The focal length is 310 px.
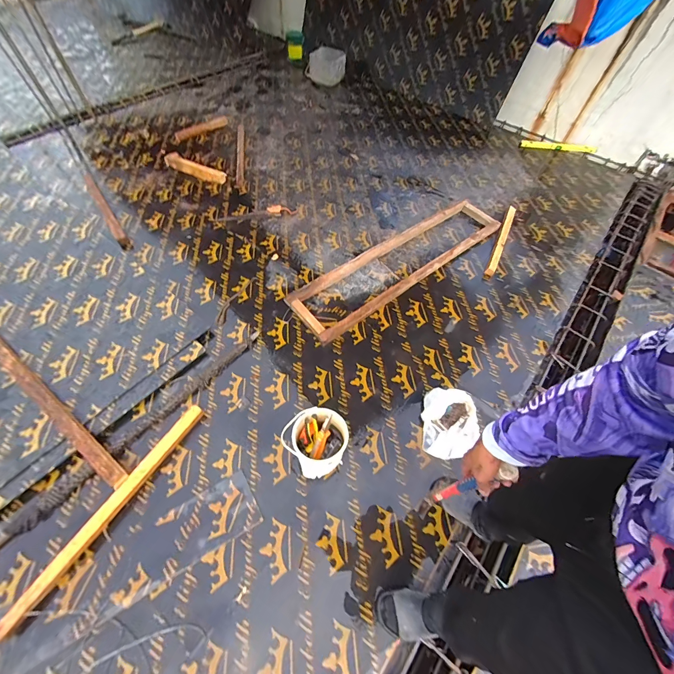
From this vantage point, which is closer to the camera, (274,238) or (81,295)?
(81,295)

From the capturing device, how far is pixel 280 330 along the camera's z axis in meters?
1.454

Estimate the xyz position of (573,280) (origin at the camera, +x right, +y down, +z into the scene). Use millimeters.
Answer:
(1318, -318, 1743)

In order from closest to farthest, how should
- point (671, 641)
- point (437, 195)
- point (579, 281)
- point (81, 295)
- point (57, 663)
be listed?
point (671, 641)
point (57, 663)
point (81, 295)
point (579, 281)
point (437, 195)

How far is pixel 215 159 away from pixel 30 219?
1.149 metres

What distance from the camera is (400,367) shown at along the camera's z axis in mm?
1385

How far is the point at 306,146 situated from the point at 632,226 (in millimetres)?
2379

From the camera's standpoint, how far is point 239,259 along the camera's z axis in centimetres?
169.5

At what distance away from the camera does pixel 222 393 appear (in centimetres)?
127.5

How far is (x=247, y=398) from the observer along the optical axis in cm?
126.8

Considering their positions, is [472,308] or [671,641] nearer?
[671,641]

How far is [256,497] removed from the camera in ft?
3.534

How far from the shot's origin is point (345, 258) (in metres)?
1.757

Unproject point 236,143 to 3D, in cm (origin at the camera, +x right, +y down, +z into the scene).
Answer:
(-77.2, -147.9, 239.3)

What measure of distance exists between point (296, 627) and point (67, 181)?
2.765 m

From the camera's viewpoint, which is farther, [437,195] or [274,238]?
[437,195]

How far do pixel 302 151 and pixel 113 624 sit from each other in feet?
9.012

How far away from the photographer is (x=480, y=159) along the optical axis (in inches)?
94.66

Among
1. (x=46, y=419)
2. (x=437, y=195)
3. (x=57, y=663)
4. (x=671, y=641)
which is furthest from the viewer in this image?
(x=437, y=195)

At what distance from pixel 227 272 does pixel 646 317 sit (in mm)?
2186

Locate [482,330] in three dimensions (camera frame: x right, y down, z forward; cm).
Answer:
(70.7, -3.0, 151.7)

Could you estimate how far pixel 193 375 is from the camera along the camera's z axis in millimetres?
1297

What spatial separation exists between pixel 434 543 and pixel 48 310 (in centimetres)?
186.7
